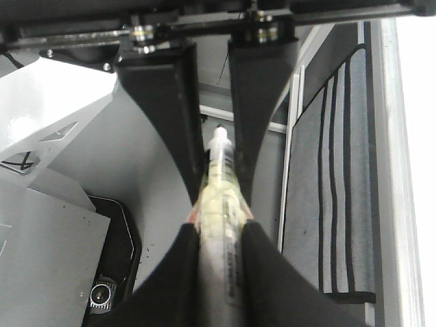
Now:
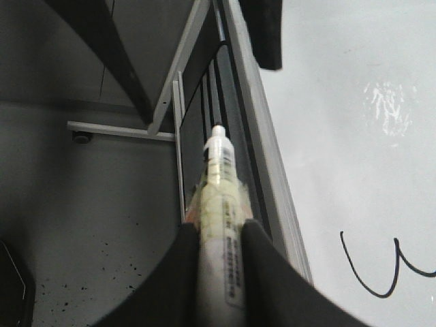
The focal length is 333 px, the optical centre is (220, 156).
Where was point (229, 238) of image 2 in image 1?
moved
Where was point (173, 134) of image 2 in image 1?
[284, 126]
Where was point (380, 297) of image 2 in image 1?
out of view
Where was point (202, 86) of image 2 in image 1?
[327, 89]
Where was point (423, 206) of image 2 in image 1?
out of view
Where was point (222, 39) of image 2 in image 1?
[360, 41]
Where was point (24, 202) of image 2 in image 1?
[142, 171]
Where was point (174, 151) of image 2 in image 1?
[283, 143]
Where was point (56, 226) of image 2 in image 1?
[165, 198]
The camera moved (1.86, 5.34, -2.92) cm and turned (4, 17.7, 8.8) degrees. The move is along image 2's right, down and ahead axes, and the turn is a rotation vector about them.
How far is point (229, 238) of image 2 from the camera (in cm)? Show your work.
Match in image 1: it moved, so can't triangulate
Estimated depth: about 9.9 cm
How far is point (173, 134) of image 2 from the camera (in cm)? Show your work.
Match in image 1: (284, 126)
Lens distortion: small
Without the rotation = (284, 126) rotated by (-4, -17.7, -8.8) degrees = (177, 148)
Shift in y = 148 - 134 = 14 px
Pixels from centre = 148 - 156 = -8 px
Depth = (focal length * move down - pixels from centre * move ahead) / shift = (333 * 5.34 - (-8) * (-2.92)) / 14 = (1778.22 - 23.36) / 14 = 1754.86 / 14 = 125.3 cm
